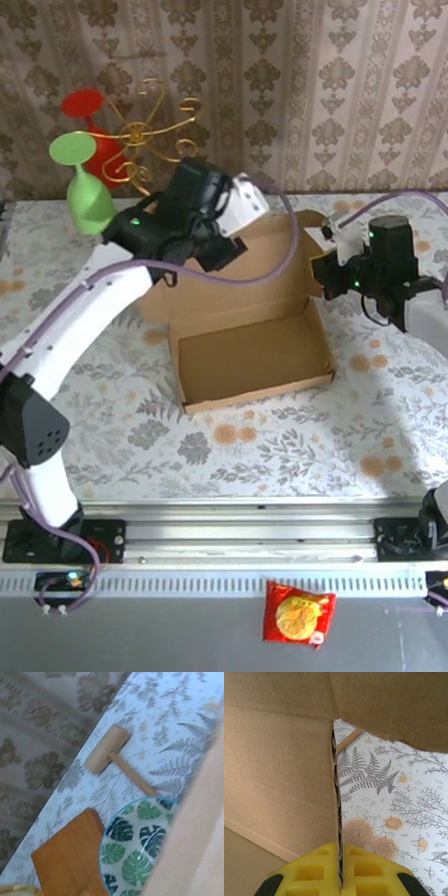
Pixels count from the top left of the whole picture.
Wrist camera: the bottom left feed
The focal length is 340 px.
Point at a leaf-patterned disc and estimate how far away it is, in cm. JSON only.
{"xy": [136, 851], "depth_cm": 40.5}
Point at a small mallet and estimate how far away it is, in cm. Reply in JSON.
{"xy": [114, 754], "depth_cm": 45.6}
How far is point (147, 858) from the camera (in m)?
0.402
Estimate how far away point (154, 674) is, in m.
0.475
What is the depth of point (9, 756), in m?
0.458
